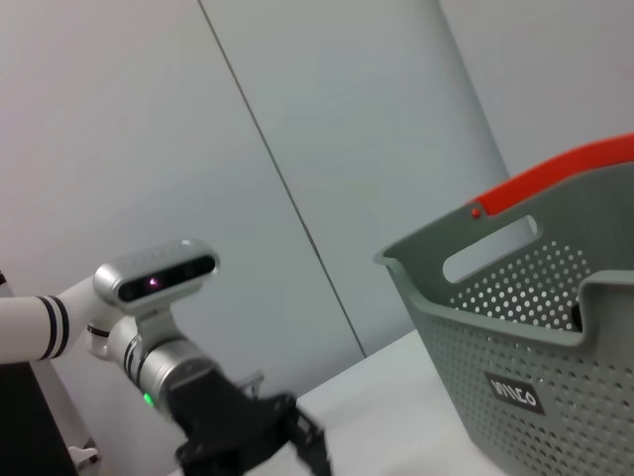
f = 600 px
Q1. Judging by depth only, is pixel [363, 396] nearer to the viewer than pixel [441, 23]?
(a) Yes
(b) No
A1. a

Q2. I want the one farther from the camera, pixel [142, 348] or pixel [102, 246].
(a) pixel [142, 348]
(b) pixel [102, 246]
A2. b

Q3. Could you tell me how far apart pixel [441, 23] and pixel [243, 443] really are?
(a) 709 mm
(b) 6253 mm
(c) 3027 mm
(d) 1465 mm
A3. a

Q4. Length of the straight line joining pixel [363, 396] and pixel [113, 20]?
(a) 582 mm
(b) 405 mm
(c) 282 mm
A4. a

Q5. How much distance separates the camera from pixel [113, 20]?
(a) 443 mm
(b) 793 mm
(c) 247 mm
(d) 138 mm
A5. b

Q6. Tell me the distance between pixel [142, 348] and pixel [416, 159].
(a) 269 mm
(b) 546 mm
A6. b

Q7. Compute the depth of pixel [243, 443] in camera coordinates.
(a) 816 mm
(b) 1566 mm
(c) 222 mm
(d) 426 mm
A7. d

